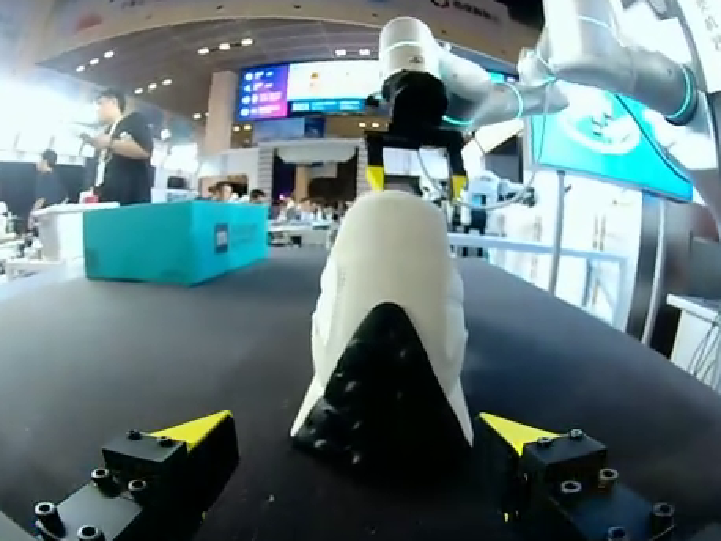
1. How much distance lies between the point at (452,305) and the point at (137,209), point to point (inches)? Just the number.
22.3
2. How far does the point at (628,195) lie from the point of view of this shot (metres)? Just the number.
2.491
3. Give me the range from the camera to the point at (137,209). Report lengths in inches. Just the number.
19.0
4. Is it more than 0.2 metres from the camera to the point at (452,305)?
No
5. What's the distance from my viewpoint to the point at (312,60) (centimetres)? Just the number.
652.4
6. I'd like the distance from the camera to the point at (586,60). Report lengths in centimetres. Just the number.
33.3
